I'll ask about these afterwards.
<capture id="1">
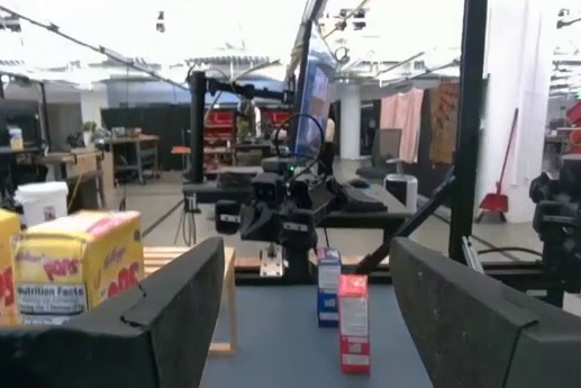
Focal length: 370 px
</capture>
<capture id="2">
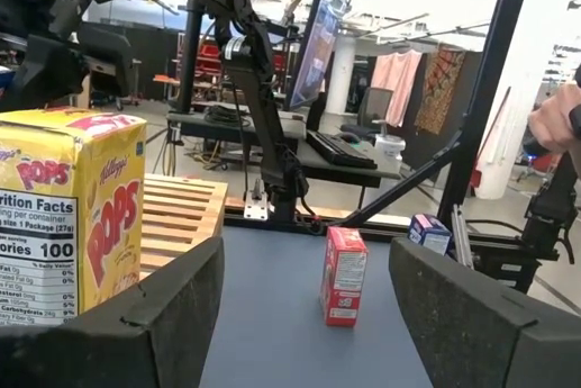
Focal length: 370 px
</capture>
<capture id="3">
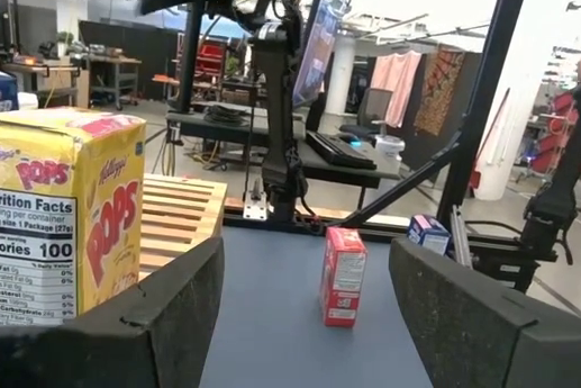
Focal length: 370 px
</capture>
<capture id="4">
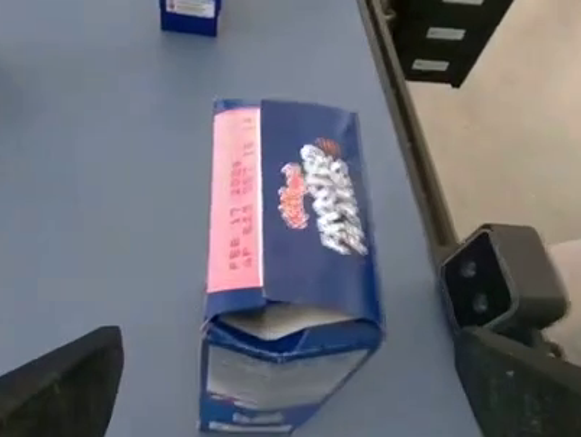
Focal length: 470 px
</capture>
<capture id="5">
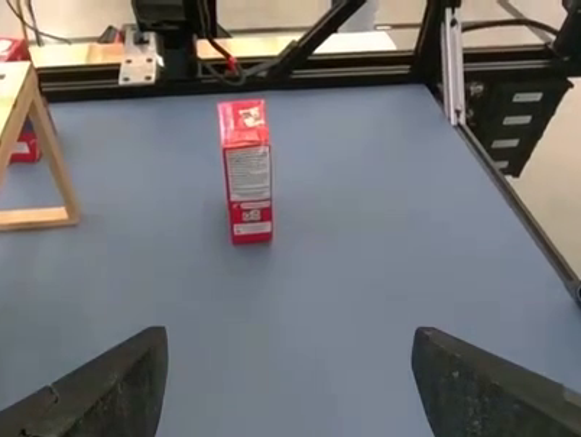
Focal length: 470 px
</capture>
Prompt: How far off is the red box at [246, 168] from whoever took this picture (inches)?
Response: 15.6 inches

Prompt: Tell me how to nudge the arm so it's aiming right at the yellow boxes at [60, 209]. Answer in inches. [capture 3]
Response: left by 3.4 inches, up by 0.2 inches

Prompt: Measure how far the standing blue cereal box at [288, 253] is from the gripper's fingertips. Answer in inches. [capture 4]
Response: 0.9 inches

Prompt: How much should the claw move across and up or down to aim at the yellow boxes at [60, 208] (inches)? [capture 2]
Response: left by 3.4 inches, up by 0.2 inches

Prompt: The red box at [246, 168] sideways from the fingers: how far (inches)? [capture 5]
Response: left by 0.5 inches

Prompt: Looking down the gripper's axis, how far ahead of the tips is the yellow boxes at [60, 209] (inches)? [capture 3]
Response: 0.8 inches

